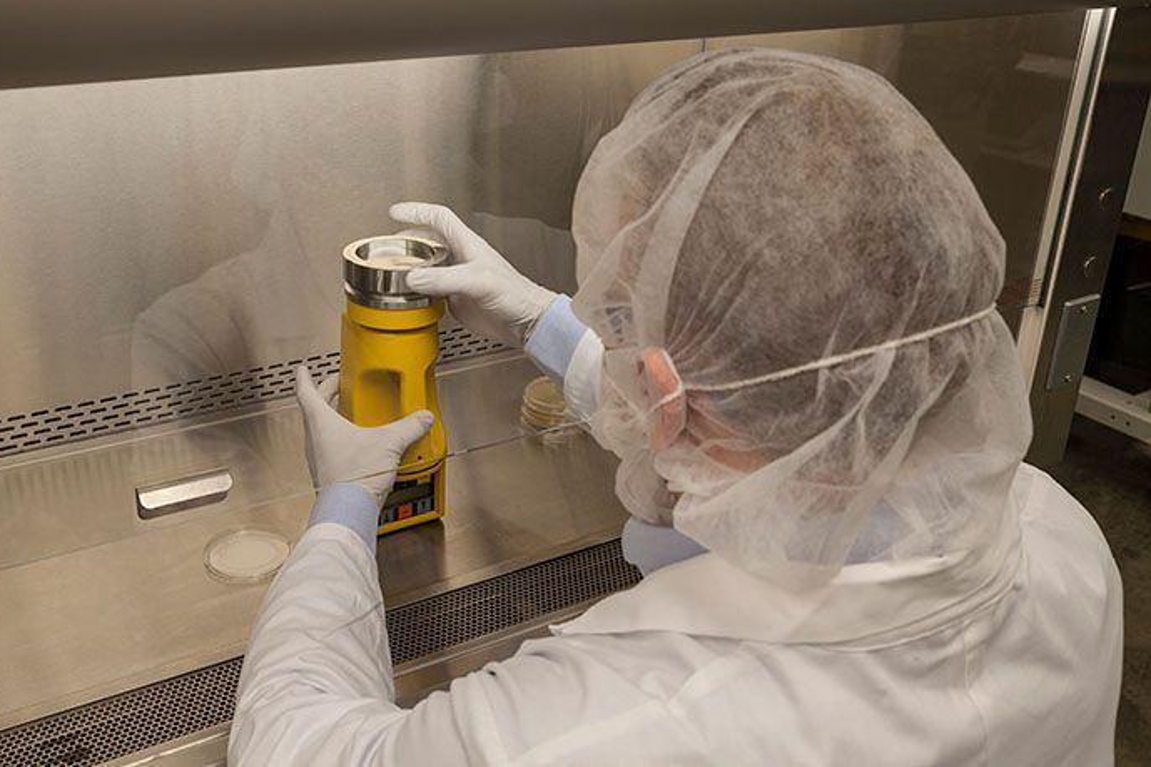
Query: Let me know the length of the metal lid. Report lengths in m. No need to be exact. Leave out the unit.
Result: 0.1
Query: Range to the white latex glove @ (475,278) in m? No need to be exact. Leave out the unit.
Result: 1.7
